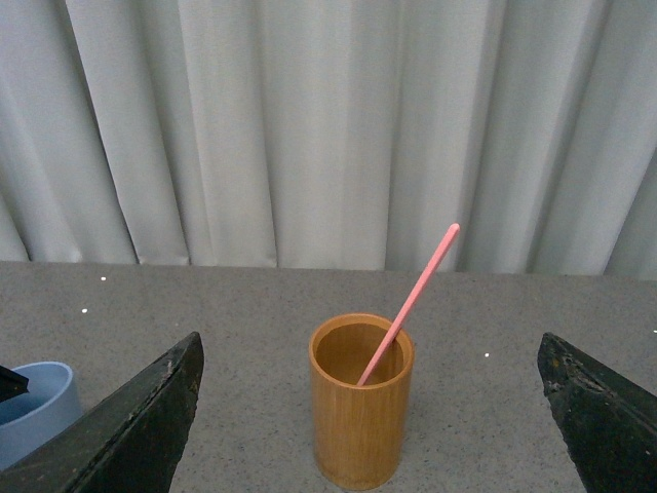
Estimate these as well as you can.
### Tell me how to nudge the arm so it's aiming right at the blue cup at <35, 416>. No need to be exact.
left: 229 mm, down: 190 mm

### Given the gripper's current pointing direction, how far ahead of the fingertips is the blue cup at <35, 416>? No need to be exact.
around 124 mm

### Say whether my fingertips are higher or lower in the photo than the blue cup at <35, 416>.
higher

